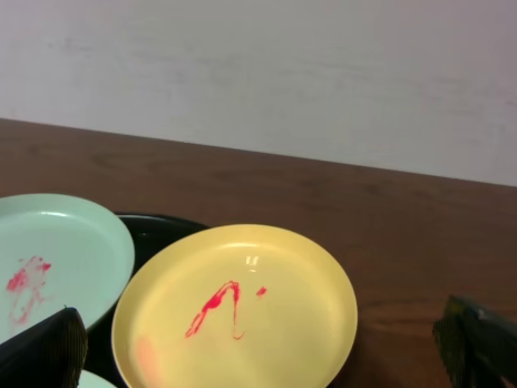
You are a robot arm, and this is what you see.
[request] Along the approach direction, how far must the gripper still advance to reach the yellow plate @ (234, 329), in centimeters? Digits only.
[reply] 14.3
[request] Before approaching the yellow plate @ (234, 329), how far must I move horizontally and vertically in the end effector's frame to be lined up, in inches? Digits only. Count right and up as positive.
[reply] [-0.6, -5.5]
